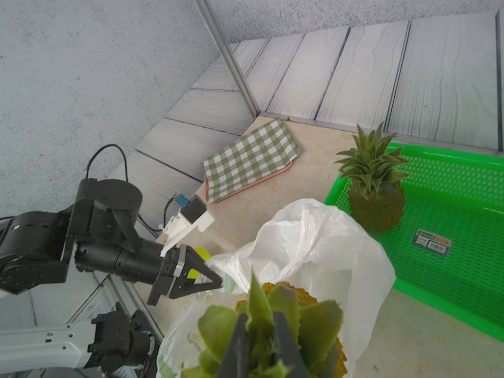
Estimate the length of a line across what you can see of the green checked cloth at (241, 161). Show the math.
True span: about 31.1 cm
Endpoints: (207, 179), (291, 137)
Span in the image = sqrt((291 - 207)^2 + (179 - 137)^2) = 94 px
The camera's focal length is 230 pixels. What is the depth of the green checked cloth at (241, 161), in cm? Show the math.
Distance = focal length * true span / span in the image = 230 * 31.1 / 94 = 76.1 cm
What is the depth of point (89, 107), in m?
0.572
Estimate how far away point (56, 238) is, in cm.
27.8
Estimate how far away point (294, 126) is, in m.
0.765
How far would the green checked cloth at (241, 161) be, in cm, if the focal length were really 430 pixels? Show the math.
Distance = focal length * true span / span in the image = 430 * 31.1 / 94 = 142.3 cm
